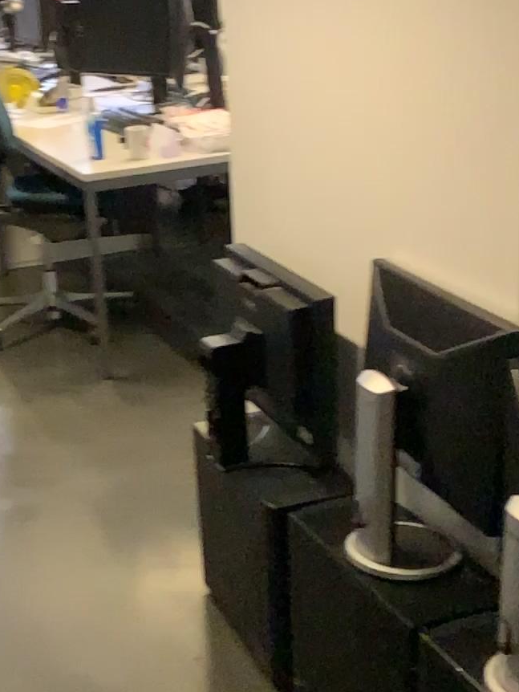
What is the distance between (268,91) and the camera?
2.73 metres

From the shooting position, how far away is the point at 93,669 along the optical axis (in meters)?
2.76

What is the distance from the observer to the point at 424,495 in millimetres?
2214

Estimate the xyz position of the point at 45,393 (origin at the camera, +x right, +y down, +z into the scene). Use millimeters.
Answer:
(-734, 162, 4362)

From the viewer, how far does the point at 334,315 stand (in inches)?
102

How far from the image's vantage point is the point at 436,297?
2.26m

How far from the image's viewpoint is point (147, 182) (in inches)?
173

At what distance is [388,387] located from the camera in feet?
6.98

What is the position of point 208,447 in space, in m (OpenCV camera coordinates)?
(-0.11, 0.21, 2.67)

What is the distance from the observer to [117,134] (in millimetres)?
4637

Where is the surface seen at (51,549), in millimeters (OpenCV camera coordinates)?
(-540, 530, 3288)

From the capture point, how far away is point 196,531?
328 centimetres
